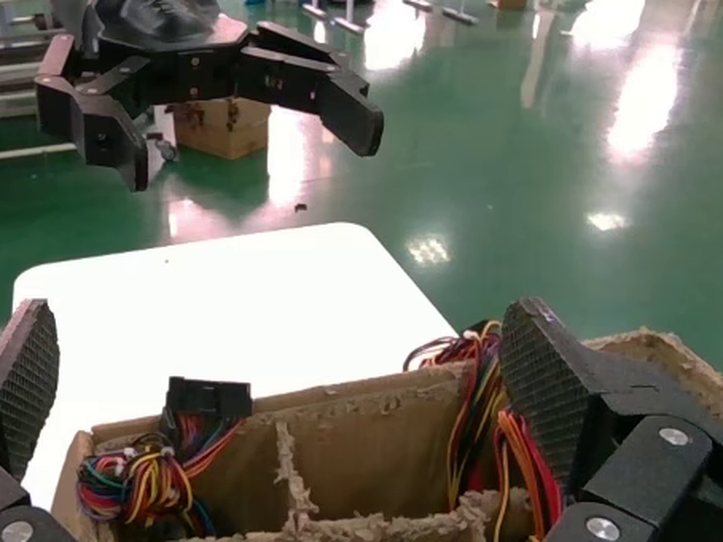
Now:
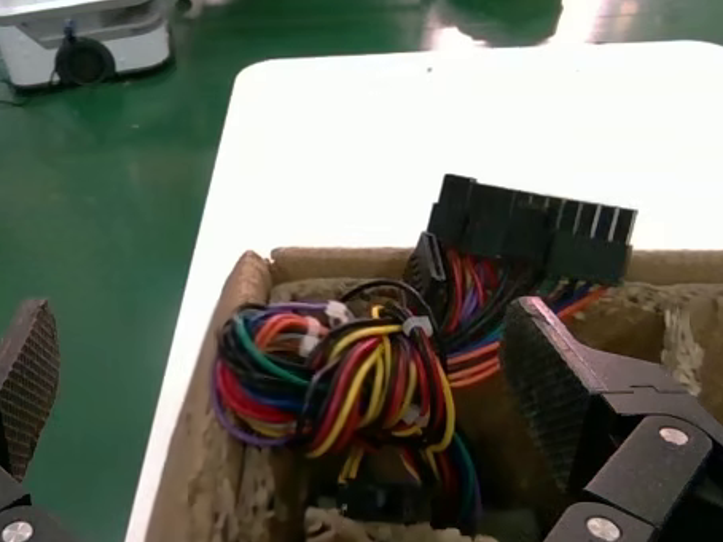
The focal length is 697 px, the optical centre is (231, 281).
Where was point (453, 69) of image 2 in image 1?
[183, 259]
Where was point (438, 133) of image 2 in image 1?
[179, 311]
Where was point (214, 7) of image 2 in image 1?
out of view
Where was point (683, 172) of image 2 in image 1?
[342, 318]
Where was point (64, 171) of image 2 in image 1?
out of view
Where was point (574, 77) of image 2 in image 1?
[267, 257]
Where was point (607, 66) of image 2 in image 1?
[288, 247]
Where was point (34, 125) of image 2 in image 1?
out of view
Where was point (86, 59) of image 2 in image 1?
out of view
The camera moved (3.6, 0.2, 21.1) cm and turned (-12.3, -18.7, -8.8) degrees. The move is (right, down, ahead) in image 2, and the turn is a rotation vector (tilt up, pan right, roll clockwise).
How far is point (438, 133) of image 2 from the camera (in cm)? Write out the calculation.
In image 1: (179, 311)
Lens distortion: small
Corrected for the turn = (179, 311) rotated by (12.3, 18.7, 8.8) degrees = (419, 168)
Disparity in y = 168 - 133 = 35 px
Pixels from centre = 168 - 281 = -113 px
Depth = (focal length × move down - pixels from centre × move ahead) / disparity = (697 × 0.2 - (-113) × 21.1) / 35 = (139.4 - (-2384.3)) / 35 = 2523.7 / 35 = 72.1 cm
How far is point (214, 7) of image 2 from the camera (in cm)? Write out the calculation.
In image 1: out of view, so can't triangulate
Depth ≈ 288.4 cm
